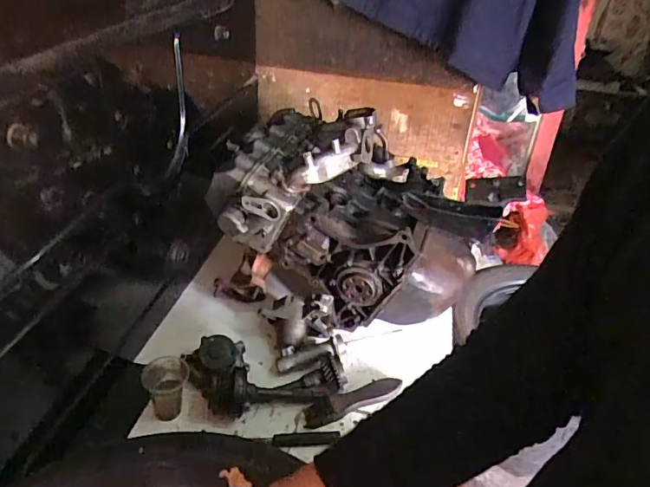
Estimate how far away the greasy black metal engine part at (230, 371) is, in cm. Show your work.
Opposite edges: (181, 356), (344, 380)
Real size ≈ 28.5 cm
Apparent size = √((344 - 181)² + (380 - 356)²) = 165 px
Focal length ≈ 490 px
Distance from the camera = focal length · real size / apparent size = 490 · 28.5 / 165 = 84.6 cm
